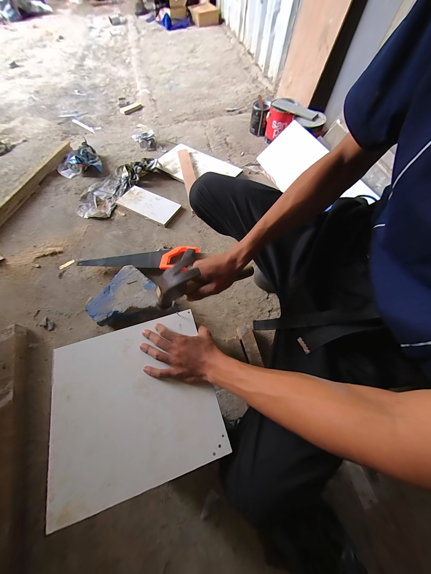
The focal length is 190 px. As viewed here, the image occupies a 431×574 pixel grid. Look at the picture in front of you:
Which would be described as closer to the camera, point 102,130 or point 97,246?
point 97,246

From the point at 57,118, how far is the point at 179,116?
2.636 feet

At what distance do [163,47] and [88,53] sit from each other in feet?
2.21

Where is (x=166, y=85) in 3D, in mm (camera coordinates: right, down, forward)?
(-392, -1623, 1502)

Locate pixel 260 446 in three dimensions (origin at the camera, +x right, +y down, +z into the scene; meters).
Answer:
(0.073, 0.262, 0.307)

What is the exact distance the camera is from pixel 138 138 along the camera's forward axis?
102.3 cm

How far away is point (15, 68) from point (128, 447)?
2.80 m

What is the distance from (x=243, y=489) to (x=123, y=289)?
0.56m

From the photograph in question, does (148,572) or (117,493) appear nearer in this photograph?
(117,493)

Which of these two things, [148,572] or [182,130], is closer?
[148,572]

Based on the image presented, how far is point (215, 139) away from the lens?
1.09 m

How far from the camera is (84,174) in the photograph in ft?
3.08

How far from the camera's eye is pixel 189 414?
0.35 metres

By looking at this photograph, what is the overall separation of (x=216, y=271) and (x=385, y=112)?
0.29m

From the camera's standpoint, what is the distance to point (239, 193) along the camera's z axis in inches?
17.69

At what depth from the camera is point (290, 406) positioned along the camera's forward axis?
21.4cm

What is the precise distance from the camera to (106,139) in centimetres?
107.6

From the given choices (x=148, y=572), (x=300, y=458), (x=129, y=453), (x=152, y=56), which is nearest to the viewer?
(x=300, y=458)

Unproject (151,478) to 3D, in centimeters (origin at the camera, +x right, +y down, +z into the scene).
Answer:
(-10.4, 30.9, 30.1)

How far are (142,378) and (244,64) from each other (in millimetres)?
2604

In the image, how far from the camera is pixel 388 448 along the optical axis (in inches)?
5.82

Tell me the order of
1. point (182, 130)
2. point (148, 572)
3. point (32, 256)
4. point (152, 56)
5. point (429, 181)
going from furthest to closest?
point (152, 56)
point (182, 130)
point (32, 256)
point (148, 572)
point (429, 181)

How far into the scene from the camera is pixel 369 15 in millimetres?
752
